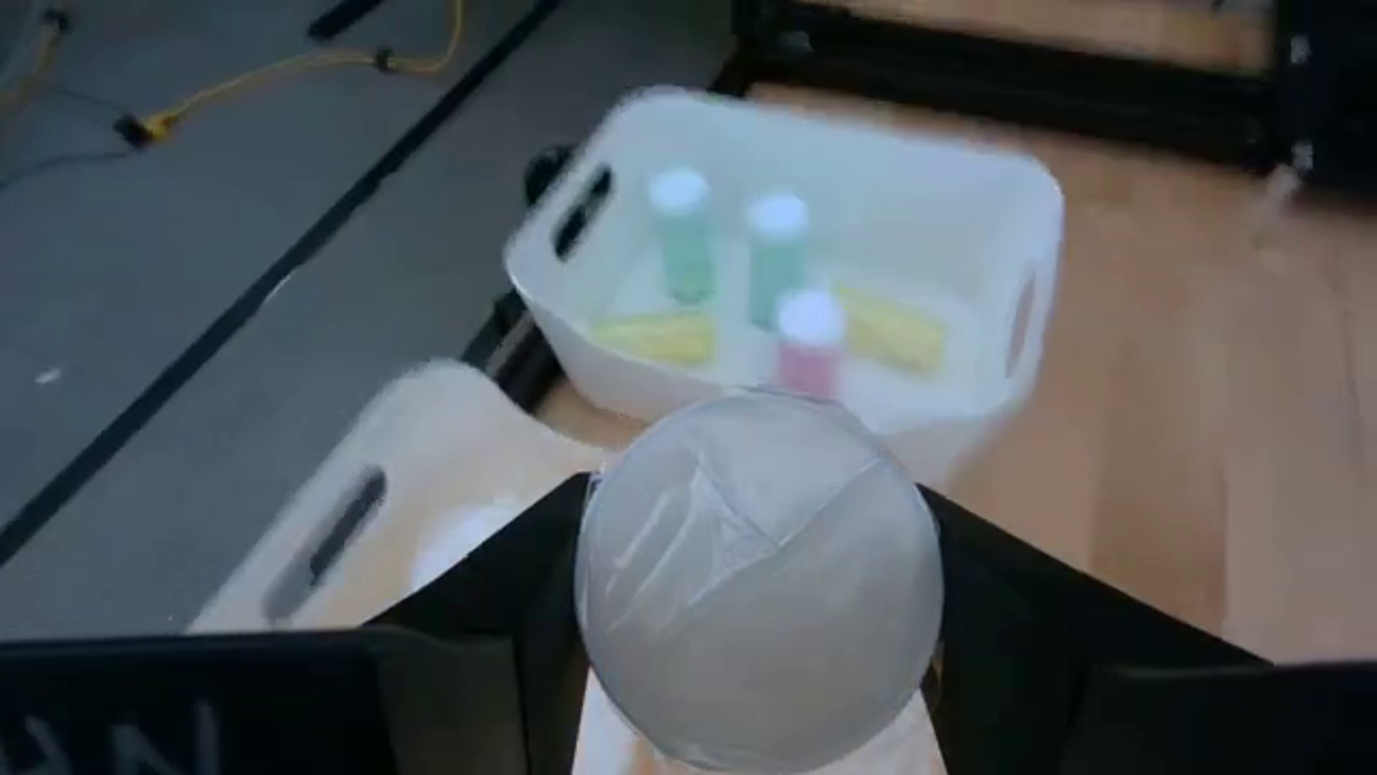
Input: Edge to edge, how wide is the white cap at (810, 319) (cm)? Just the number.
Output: 2.6
